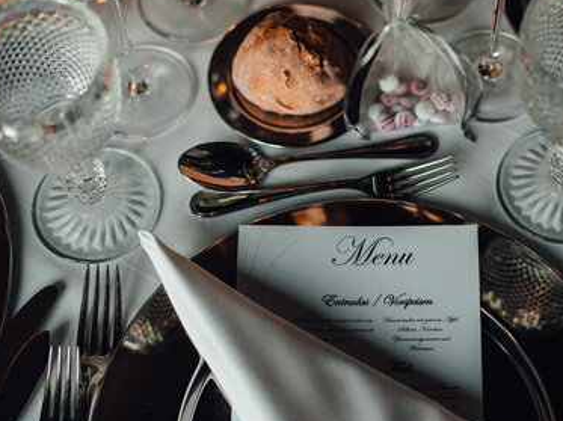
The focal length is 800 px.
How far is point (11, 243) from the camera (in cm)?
49.8
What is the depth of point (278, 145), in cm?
52.2
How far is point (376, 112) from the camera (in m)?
0.525
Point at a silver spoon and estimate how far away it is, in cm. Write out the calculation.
Position in the image: (255, 165)
Edges: (180, 171), (433, 144)
Span in pixels = sqrt((433 - 180)^2 + (171 - 144)^2) = 254 px
Real span ≈ 16.4 cm
Distance = focal length * real span / span in pixels = 800 * 16.4 / 254 = 51.7 cm
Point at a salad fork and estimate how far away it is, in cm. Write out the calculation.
Position in the image: (369, 183)
Edges: (190, 207), (456, 174)
Span in pixels = sqrt((456 - 190)^2 + (207 - 174)^2) = 268 px
Real span ≈ 17.0 cm
Distance = focal length * real span / span in pixels = 800 * 17.0 / 268 = 50.7 cm
